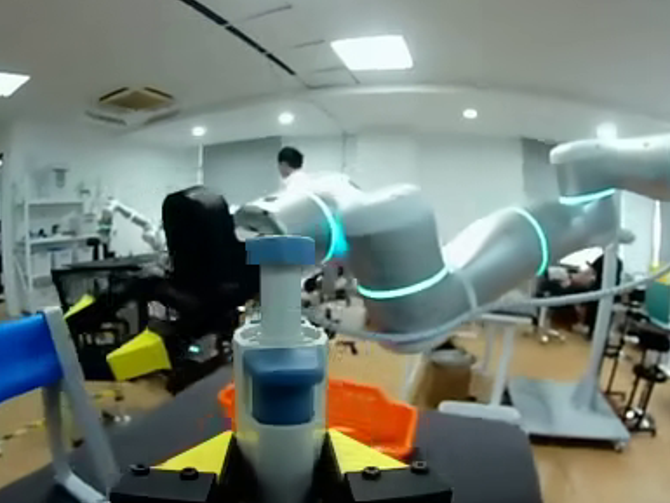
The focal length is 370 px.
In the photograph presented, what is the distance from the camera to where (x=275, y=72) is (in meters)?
3.366

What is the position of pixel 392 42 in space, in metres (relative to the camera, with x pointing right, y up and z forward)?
(0.514, 1.679, 2.616)

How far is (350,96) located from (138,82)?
2260 millimetres

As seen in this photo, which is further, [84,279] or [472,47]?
[472,47]

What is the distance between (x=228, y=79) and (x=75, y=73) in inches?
61.89

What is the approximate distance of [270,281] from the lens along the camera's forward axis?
0.307 ft

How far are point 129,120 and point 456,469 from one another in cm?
529.6

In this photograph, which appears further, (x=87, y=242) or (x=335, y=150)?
(x=335, y=150)

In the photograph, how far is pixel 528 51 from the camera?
95.31 inches

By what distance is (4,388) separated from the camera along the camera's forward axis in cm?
20.9

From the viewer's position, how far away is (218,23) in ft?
7.399

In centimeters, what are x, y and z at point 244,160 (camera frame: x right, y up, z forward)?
(-149.9, 157.4, 607.5)

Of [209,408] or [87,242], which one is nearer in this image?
[209,408]

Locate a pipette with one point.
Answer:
(281, 455)

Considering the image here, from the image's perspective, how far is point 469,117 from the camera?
4.243m

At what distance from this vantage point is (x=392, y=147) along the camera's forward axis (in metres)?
5.197

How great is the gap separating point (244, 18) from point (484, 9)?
1.675 metres

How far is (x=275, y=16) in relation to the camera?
2274 millimetres
